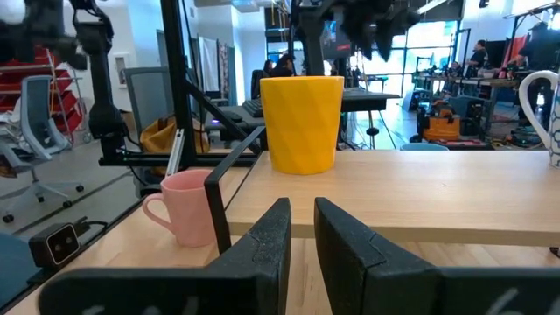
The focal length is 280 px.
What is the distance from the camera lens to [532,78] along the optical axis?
1.002 ft

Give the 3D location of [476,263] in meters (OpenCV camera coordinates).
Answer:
(0.263, 0.141, 0.378)

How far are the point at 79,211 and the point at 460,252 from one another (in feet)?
8.20

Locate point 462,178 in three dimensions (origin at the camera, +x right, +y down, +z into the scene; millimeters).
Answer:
(181, 20, 280)

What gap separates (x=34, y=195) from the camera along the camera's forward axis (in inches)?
93.88

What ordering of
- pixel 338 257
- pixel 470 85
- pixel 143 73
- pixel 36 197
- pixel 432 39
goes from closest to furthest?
pixel 338 257
pixel 143 73
pixel 36 197
pixel 470 85
pixel 432 39

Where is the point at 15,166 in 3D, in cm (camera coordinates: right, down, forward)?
(-185.5, 5.6, 198.2)

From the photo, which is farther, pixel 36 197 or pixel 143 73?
pixel 36 197

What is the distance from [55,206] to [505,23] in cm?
502.4

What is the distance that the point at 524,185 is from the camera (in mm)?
259

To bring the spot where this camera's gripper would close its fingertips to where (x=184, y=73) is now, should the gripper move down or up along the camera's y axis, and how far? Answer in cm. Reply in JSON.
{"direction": "up", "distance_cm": 23.4}

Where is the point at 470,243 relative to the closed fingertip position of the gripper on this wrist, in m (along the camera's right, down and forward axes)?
(0.123, 0.041, 0.088)

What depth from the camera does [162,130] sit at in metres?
1.50

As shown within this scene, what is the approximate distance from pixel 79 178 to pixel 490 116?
433.7 cm

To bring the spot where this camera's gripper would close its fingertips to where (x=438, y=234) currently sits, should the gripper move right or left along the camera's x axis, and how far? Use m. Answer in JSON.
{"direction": "right", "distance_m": 0.101}

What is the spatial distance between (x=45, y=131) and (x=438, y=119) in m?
3.75

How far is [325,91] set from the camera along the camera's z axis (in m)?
0.28

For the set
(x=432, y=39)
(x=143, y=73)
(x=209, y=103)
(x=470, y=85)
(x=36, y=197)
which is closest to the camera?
(x=209, y=103)

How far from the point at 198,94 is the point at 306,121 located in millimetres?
518

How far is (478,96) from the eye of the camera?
3.37 m

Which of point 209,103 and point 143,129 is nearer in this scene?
point 209,103

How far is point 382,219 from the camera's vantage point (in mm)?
212

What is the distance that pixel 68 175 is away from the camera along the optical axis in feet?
9.32

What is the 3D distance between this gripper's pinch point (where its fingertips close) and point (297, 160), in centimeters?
19.3

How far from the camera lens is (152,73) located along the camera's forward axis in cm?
163.0

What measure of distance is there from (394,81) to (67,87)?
14.708 feet
